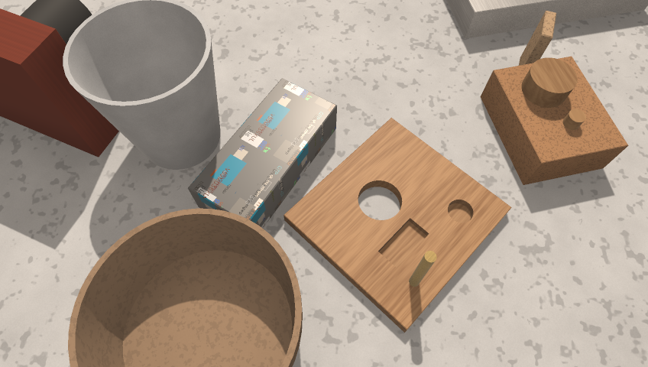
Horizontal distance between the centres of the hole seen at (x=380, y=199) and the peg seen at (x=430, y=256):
63 mm
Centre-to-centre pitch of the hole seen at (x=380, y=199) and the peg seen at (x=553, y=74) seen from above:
152 mm
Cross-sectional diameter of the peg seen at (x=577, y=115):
12 mm
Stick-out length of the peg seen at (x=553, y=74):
17 mm
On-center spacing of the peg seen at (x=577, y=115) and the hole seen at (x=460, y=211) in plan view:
103 mm
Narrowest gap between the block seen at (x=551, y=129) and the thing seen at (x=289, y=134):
128 mm
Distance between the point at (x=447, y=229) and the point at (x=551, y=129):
107 mm
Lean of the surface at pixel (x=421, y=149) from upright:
90°
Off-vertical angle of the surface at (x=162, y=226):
1°
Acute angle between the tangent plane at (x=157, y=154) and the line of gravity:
8°
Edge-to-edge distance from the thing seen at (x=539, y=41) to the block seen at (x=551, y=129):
5 mm
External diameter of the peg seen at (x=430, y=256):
7 mm
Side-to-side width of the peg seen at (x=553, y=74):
34 mm
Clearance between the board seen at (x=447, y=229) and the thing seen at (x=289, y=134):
10 mm
